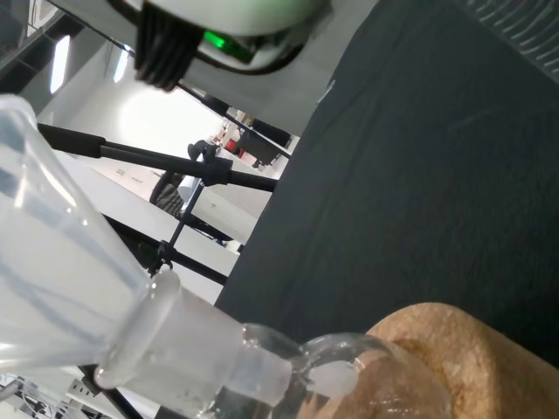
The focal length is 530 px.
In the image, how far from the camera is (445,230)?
0.21 m

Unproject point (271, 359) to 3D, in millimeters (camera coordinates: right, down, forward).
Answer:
(-2, 32, 114)

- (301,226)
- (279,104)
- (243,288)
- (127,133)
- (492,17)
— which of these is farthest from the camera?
(127,133)

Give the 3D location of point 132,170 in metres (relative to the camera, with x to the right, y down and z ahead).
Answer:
(-1.469, -0.391, 5.261)

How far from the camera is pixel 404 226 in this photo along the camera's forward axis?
0.25 m

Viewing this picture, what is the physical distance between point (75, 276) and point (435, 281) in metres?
0.14

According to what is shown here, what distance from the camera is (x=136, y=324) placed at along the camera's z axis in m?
0.10

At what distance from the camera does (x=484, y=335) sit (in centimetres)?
11.1

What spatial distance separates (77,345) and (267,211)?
514mm

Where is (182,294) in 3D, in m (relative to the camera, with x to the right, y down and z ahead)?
(-0.020, 0.017, 0.110)

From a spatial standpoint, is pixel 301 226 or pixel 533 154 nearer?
pixel 533 154

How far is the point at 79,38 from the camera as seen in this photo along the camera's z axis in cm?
515.6

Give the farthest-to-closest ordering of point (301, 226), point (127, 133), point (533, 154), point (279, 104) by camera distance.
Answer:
point (127, 133) > point (279, 104) > point (301, 226) > point (533, 154)

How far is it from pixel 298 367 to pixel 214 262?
2.07 metres

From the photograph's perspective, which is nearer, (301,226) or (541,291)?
(541,291)

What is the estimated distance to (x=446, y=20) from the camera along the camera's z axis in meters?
0.39

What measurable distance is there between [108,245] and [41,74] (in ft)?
18.18

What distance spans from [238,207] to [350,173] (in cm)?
191.2

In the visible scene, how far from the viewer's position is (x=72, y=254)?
100mm

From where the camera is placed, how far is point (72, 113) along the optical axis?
508.0 centimetres

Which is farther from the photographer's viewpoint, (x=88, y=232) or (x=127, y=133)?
(x=127, y=133)

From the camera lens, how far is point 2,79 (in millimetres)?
4705

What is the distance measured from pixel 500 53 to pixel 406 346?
7.52 inches
